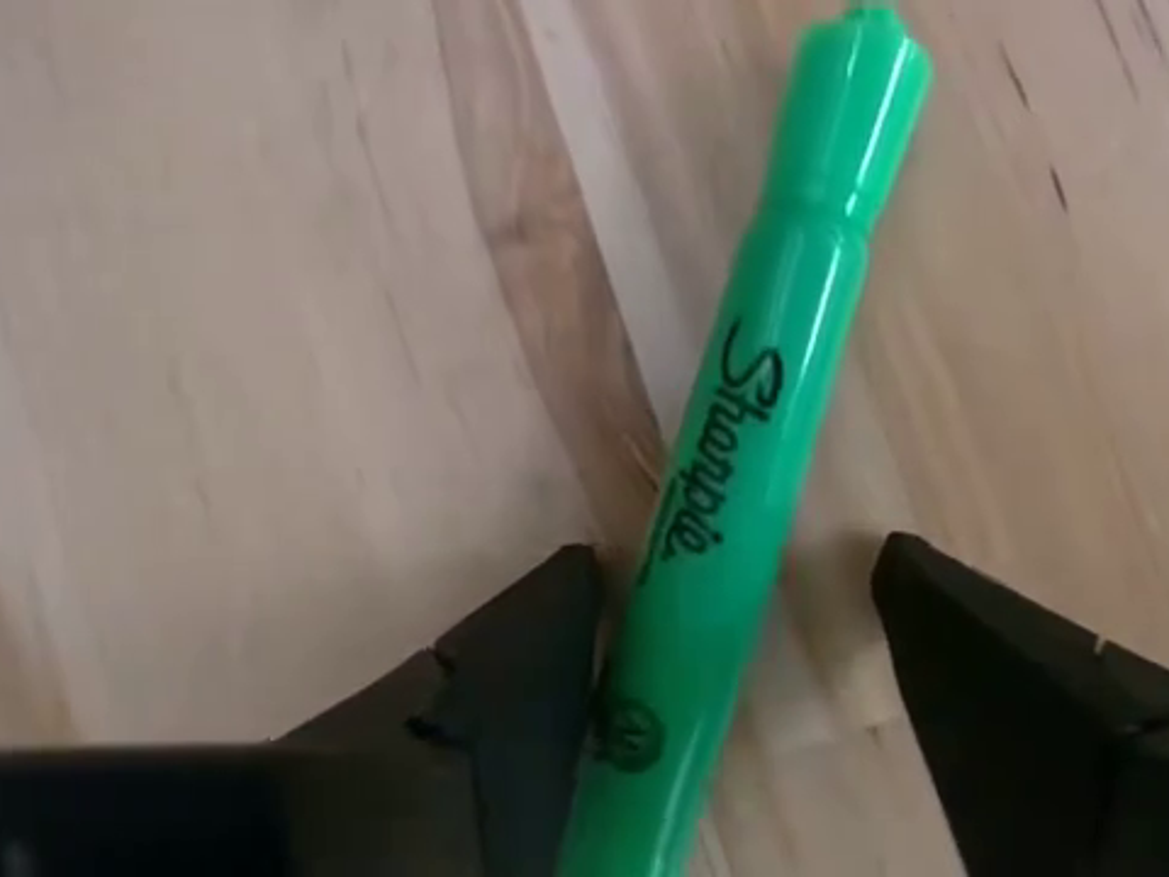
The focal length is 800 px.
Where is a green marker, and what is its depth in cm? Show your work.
Position in the image: (685, 646)
Endpoints: (682, 429), (807, 468)
Span in pixels = √((807 - 682)² + (468 - 429)²) = 131 px
Actual span ≈ 1.6 cm
Depth = focal length · actual span / span in pixels = 800 · 1.6 / 131 = 9.8 cm
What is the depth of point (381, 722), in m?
0.06
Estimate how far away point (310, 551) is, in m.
0.11
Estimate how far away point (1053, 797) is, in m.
0.07
